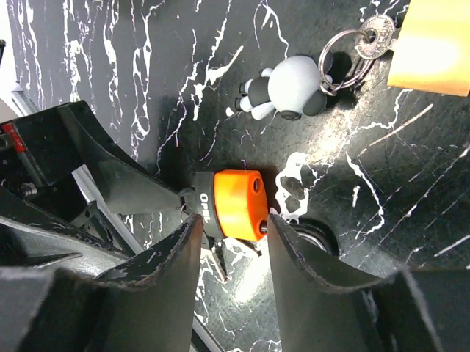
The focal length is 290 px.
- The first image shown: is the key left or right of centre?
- Right
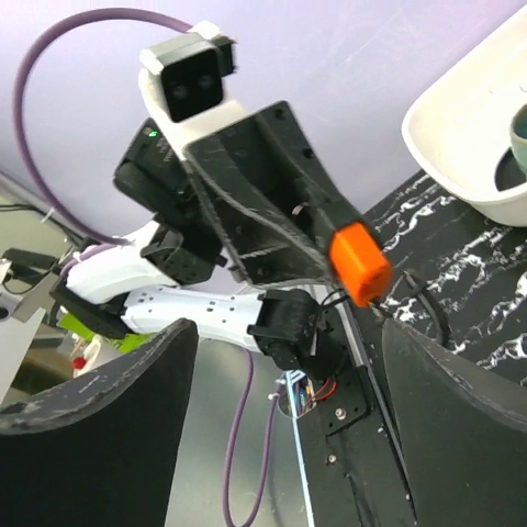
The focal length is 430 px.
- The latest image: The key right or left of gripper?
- Right
